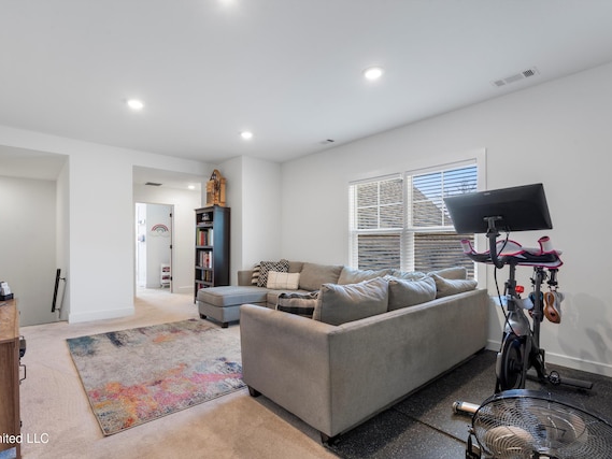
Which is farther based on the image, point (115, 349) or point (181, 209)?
point (181, 209)

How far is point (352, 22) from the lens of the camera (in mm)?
2106

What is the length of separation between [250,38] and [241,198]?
10.6 feet

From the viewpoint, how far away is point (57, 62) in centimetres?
250

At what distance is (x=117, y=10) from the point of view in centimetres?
195

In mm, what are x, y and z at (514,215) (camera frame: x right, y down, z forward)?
(1152, -77, 1796)

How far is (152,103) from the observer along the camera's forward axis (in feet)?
10.8

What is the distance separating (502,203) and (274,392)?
1.76 meters

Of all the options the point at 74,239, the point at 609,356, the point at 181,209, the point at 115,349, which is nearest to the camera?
the point at 609,356

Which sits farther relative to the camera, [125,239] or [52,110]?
[125,239]

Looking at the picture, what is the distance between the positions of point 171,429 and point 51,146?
414 centimetres

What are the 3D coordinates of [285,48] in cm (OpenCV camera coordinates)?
(-15, -134, 239)

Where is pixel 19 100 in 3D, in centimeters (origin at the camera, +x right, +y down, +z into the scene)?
(-288, -130, 317)

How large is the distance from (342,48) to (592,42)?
1.81m

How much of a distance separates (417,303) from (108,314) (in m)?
4.36

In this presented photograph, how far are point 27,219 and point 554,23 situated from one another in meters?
8.13

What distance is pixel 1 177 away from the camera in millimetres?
5823

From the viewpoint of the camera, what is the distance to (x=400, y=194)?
411cm

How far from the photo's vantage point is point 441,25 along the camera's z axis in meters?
2.15

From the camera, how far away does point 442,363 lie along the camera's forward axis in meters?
2.51

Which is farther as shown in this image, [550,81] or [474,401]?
[550,81]

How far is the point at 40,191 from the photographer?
20.4 ft

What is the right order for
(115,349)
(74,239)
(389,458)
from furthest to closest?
1. (74,239)
2. (115,349)
3. (389,458)
